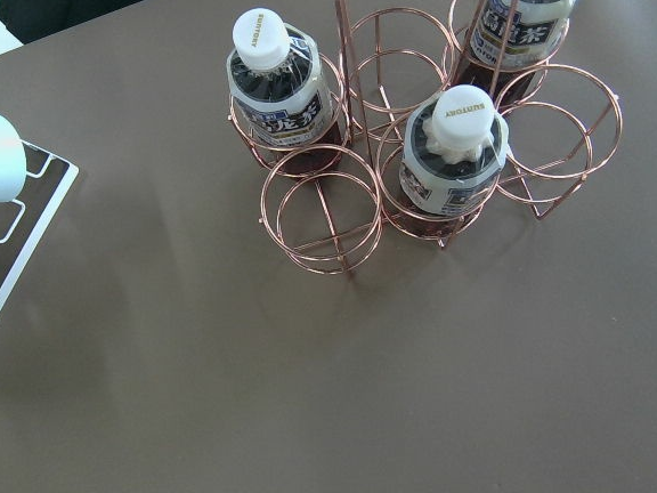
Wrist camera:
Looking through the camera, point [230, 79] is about 0.340 meters away.
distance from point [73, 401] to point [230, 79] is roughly 0.341 meters
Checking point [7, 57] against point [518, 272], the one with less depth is point [518, 272].
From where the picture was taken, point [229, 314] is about 0.492 meters away.
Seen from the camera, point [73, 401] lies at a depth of 0.490 meters.
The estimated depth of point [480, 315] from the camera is 0.465 meters.
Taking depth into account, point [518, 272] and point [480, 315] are 0.051 meters apart.
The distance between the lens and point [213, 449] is 0.466 meters.
